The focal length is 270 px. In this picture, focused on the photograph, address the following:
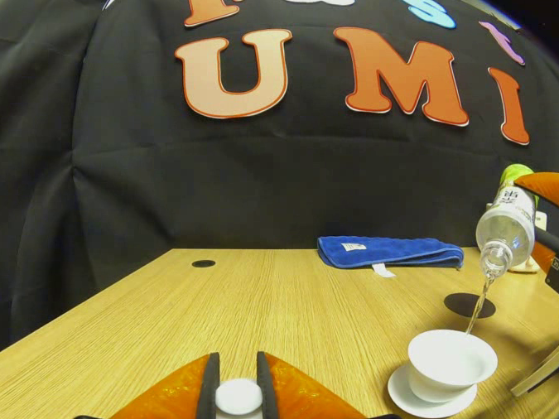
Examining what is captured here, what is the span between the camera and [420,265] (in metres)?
0.563

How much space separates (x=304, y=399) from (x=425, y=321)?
313 mm

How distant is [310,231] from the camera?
70.6 centimetres

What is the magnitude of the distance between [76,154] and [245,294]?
626mm

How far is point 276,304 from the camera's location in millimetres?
391

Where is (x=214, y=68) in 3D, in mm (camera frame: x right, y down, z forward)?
(-150, -442, 611)

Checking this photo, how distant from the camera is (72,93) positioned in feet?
1.676

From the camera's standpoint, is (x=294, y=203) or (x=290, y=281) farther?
(x=294, y=203)

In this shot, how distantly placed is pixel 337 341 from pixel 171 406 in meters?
0.257

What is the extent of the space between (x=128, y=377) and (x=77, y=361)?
0.073 metres

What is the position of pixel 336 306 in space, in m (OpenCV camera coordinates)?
(0.094, 0.167, 0.382)

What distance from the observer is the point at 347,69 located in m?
0.609

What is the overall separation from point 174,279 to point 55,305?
360 mm

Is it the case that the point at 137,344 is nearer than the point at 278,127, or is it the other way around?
the point at 137,344

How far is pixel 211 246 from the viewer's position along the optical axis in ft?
2.347

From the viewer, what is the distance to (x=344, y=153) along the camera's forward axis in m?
0.656

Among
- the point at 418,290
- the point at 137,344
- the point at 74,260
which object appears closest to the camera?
the point at 137,344

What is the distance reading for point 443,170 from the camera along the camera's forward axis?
0.623m

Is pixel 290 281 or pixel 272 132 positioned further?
pixel 272 132

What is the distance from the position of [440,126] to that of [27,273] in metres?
1.106

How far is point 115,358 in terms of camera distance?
202 millimetres

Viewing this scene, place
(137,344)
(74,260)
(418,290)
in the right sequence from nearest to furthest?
1. (137,344)
2. (418,290)
3. (74,260)

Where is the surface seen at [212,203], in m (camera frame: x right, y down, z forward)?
(-0.176, -0.021, 0.686)
